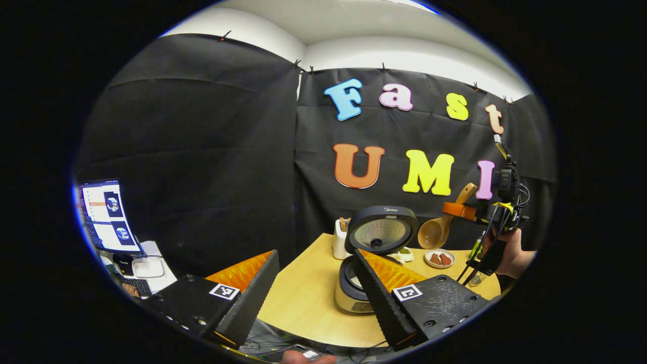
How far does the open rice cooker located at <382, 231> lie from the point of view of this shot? Around 447 mm
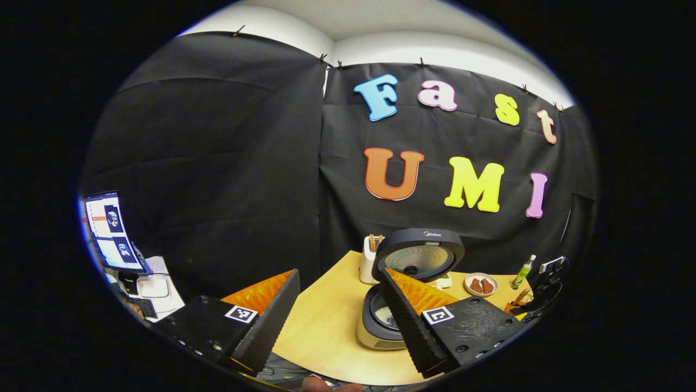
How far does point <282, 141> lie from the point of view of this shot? Around 753 mm
